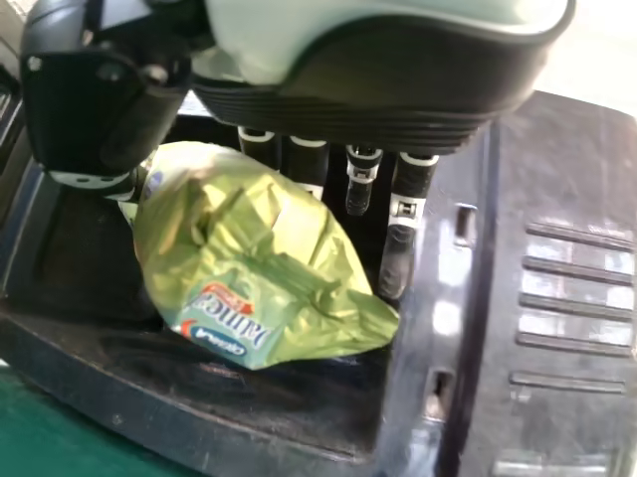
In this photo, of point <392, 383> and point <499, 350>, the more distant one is point <392, 383>.
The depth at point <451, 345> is 6.9 inches.
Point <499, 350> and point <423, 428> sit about 2.3 inches from each other.
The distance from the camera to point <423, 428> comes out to 6.4 inches.
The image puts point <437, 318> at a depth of 7.1 inches.
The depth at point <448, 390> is 6.6 inches.
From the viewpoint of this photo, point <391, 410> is 6.6 inches away.
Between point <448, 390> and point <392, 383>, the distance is 1.1 inches.
